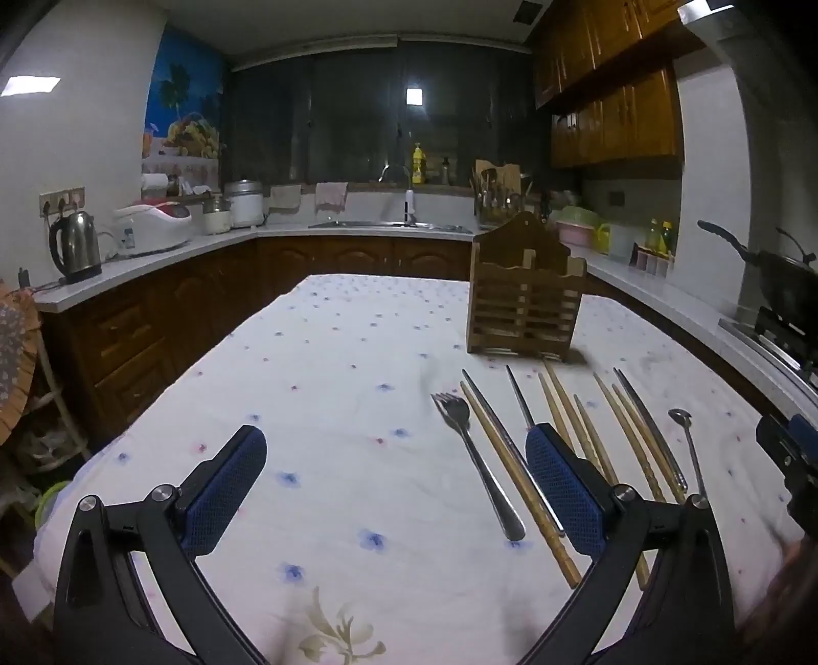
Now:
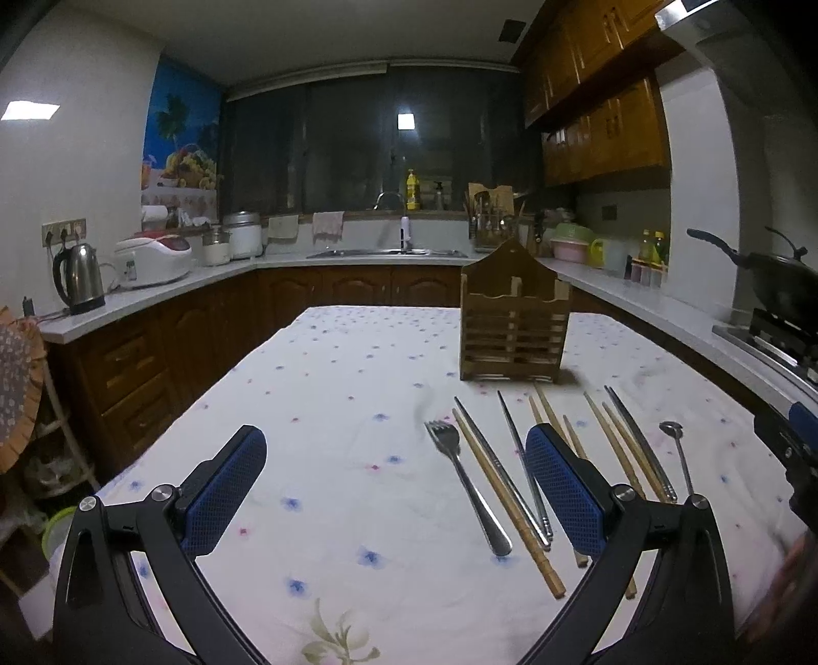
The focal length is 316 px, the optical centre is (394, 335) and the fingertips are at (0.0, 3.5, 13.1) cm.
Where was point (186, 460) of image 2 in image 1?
[178, 431]
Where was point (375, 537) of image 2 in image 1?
[378, 518]
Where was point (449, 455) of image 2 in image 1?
[458, 430]
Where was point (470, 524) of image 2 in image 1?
[481, 504]
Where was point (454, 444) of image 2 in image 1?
[464, 418]
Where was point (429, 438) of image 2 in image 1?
[437, 411]
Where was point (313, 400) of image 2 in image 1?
[313, 368]
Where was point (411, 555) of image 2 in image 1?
[417, 538]
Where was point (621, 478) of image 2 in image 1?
[633, 462]
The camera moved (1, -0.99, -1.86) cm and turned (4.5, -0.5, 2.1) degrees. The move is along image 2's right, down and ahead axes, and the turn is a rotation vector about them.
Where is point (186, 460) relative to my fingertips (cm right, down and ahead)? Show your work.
Same point in image 1: (178, 431)
Lens distortion: too large to triangulate
Estimated depth: about 23.8 cm
Right of the camera: about -20.1 cm
Down from the camera: about 12.1 cm
From the fingertips = (right, down, depth) - fingertips = (-20.1, 12.1, 23.8) - (0.0, 3.5, 13.1) = (-20.1, 8.6, 10.7) cm
Is that point where the fingertips would close? no
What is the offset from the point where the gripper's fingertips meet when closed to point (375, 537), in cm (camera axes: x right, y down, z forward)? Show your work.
Same point in image 1: (378, 518)
Lens distortion: too large to triangulate
Estimated depth: about 18.5 cm
Right of the camera: about -1.3 cm
Down from the camera: about 14.0 cm
From the fingertips = (right, down, depth) - fingertips = (-1.3, 14.0, 18.5) - (0.0, 3.5, 13.1) = (-1.3, 10.5, 5.4) cm
Is that point where the fingertips would close? no
